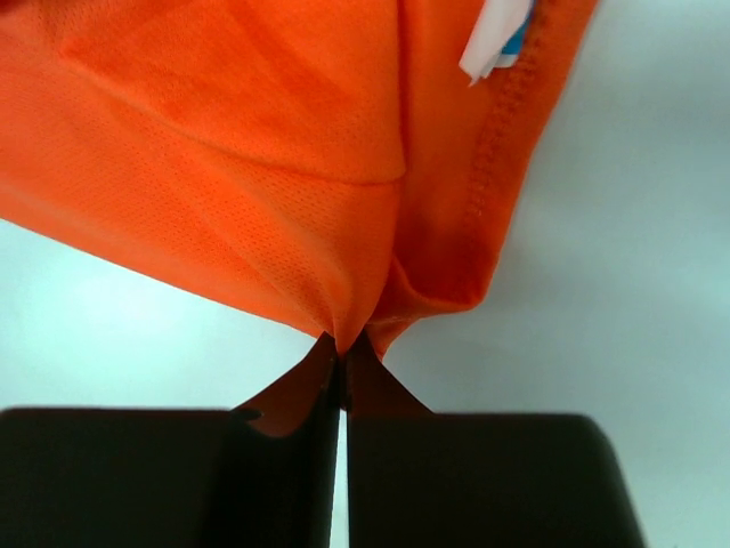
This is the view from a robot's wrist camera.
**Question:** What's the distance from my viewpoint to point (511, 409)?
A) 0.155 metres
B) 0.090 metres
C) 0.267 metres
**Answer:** A

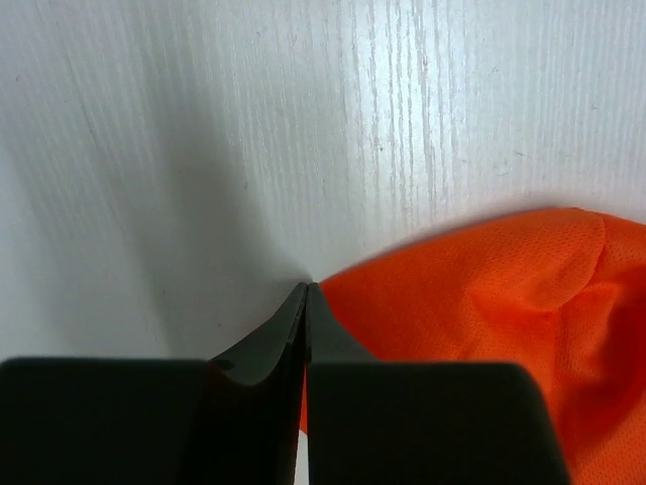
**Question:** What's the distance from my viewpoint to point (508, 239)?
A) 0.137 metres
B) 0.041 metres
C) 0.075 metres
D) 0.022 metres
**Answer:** A

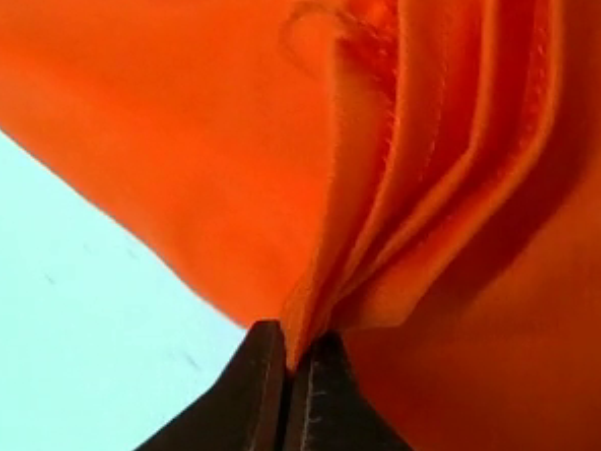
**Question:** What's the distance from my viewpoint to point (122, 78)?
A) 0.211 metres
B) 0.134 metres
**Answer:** A

